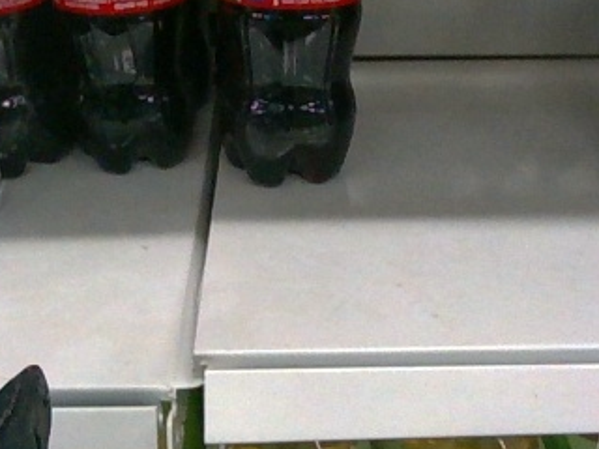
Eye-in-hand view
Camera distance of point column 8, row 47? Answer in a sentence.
The distance from the camera to point column 8, row 47 comes out to 41.1 centimeters.
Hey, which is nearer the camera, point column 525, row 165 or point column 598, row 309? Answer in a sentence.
Depth-wise, of point column 525, row 165 and point column 598, row 309, the nearer is point column 598, row 309.
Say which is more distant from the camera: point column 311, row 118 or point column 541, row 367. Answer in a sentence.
Of point column 311, row 118 and point column 541, row 367, the more distant from the viewpoint is point column 311, row 118.
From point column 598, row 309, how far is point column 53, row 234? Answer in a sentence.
Going straight from point column 598, row 309 to point column 53, row 234 covers 26.7 centimeters.
